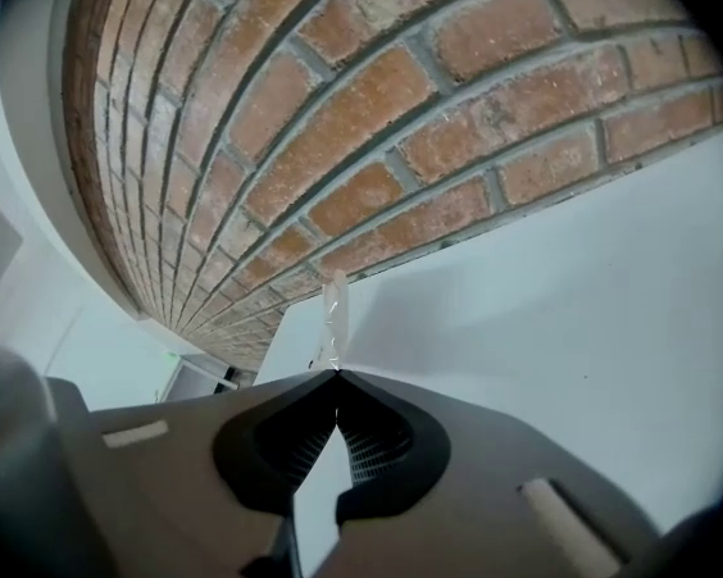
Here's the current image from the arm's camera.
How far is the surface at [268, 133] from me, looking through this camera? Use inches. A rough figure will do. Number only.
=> 5
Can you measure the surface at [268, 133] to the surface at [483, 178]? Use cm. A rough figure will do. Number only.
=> 19
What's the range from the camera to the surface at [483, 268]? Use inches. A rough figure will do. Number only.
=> 6
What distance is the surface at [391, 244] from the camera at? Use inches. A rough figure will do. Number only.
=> 8
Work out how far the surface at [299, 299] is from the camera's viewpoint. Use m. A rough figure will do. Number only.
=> 0.34
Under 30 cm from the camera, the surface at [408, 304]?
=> Yes.
